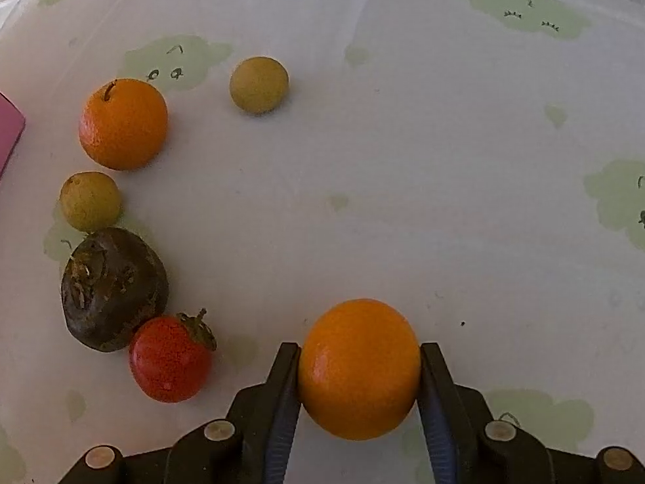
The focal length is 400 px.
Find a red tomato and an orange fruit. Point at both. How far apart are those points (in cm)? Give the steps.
Red tomato: pixel (171, 352), depth ≈ 11.0 cm
Orange fruit: pixel (361, 361), depth ≈ 9.5 cm
Offset across the image ≈ 5.8 cm
Depth offset = 11.0 - 9.5 = 1.5 cm
Total distance = √(offset across the image² + depth offset²) = √(5.8² + 1.5²) = 6.0 cm
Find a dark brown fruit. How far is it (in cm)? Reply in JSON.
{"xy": [113, 284], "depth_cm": 11.5}
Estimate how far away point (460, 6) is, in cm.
17.8
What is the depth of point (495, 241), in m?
0.139
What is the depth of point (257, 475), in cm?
6.6
